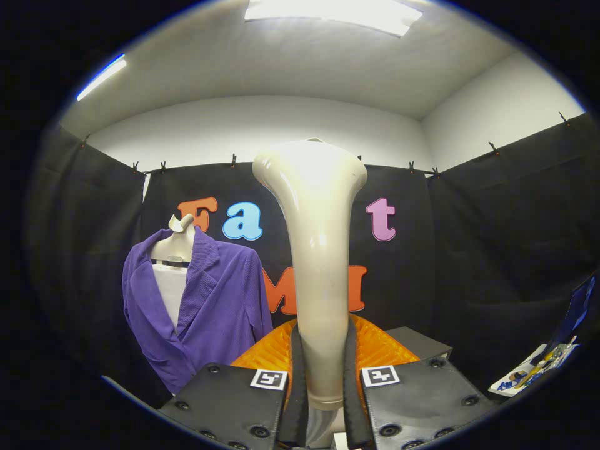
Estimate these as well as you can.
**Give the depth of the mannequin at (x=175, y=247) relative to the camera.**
Around 19.4 inches.

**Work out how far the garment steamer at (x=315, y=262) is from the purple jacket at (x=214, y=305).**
Around 17.4 inches.

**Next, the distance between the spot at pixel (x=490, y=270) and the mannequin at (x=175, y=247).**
Around 57.1 inches.

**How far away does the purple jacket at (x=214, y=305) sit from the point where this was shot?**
Around 17.2 inches.

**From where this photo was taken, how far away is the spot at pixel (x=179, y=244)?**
Around 19.6 inches.

